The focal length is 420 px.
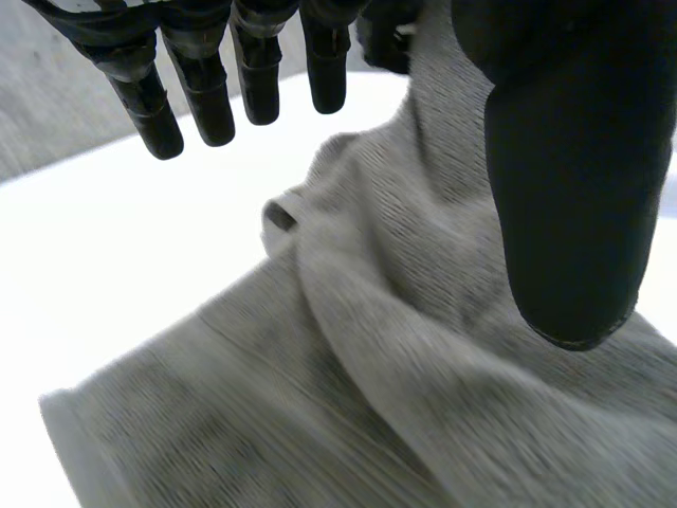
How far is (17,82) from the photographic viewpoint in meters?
0.61

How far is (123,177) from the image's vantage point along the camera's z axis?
59.0cm

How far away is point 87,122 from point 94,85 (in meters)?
0.06

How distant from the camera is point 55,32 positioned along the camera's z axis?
0.62 metres

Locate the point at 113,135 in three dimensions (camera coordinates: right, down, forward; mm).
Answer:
(-397, -214, 725)

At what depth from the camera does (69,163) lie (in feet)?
2.11

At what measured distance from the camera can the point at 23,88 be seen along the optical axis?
613 mm

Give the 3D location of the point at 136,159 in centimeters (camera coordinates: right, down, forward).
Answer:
(-31.2, -15.2, 63.7)

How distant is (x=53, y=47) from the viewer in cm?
62.6

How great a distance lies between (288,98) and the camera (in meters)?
0.83

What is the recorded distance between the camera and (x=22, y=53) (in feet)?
1.97

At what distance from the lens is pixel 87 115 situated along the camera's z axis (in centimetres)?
68.5

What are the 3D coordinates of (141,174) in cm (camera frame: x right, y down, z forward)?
(-28.5, -12.0, 59.5)
